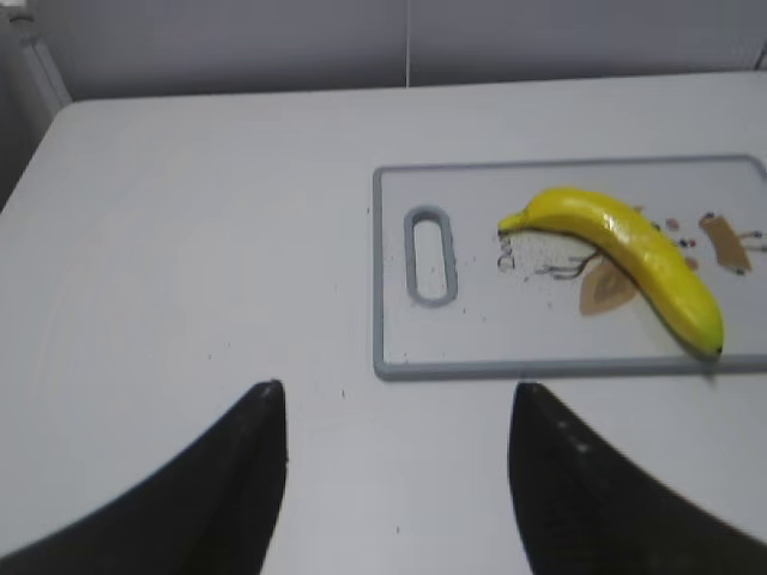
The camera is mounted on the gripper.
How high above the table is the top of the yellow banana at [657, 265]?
38 millimeters

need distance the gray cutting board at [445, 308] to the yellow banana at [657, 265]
160 millimeters

